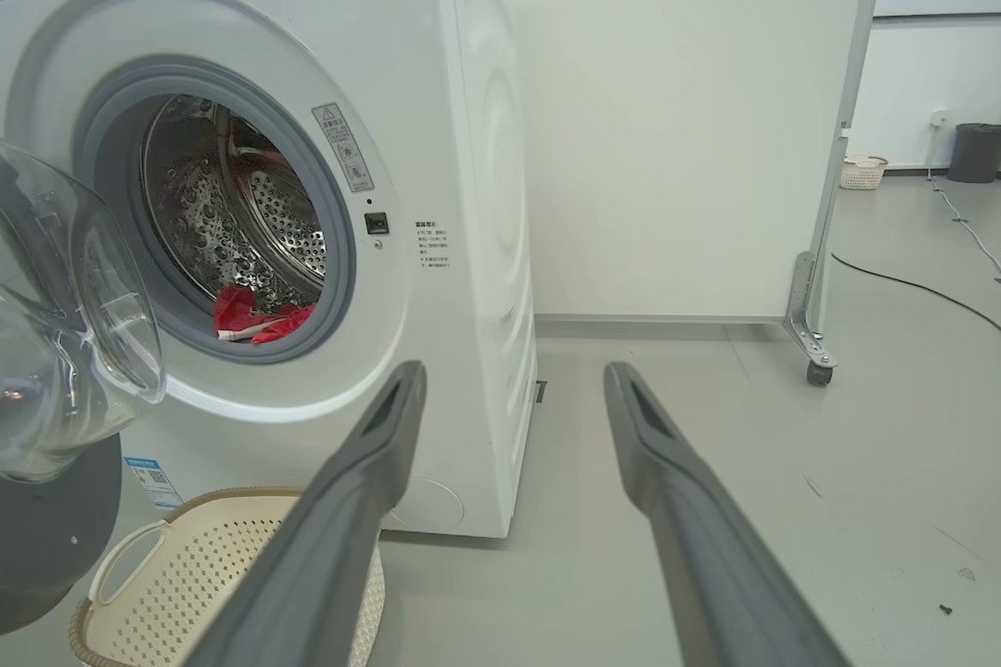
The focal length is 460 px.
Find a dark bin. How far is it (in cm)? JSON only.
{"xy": [981, 142], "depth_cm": 200.3}
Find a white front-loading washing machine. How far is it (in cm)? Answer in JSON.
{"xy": [288, 133], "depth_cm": 42.3}
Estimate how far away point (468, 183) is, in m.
0.424
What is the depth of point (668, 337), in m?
1.164
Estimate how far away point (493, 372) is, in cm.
53.6
